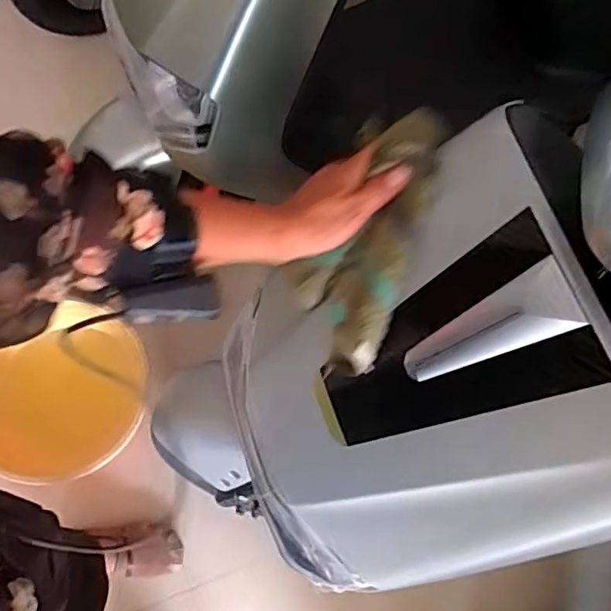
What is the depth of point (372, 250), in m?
0.48
